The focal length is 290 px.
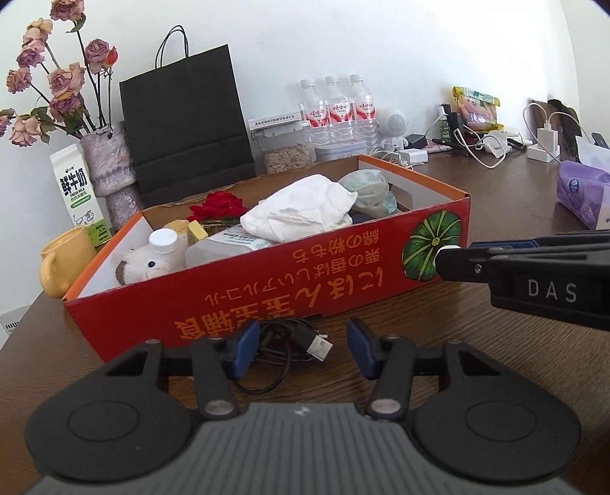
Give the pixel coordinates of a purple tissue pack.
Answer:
(583,194)

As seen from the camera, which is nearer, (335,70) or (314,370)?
(314,370)

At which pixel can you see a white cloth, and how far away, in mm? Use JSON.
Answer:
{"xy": [301, 211], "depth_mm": 247}

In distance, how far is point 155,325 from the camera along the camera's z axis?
0.179 meters

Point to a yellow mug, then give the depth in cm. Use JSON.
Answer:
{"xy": [65, 263], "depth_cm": 31.6}

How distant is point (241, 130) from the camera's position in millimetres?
526

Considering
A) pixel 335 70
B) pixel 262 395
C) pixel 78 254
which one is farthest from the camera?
pixel 335 70

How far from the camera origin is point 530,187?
0.376m

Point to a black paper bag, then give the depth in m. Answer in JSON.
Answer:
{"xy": [187, 122], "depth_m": 0.498}

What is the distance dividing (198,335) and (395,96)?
75.0 centimetres

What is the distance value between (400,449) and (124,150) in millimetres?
660

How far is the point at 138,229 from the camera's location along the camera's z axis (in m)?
0.326

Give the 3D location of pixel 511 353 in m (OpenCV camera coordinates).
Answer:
(0.137, 0.065, 0.141)

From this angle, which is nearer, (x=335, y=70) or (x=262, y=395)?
(x=262, y=395)

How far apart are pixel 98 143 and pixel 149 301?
50.6 cm

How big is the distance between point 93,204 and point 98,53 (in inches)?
12.53

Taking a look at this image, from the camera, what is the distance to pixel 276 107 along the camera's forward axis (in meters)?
0.620

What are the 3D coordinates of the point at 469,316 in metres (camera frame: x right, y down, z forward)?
(0.123, 0.046, 0.181)

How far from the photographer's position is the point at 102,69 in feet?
1.188

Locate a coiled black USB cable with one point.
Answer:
[294,343]

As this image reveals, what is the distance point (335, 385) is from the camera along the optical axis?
158 millimetres

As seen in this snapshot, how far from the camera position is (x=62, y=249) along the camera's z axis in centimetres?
31.0

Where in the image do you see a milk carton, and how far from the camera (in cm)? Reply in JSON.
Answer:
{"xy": [76, 190], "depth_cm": 44.2}
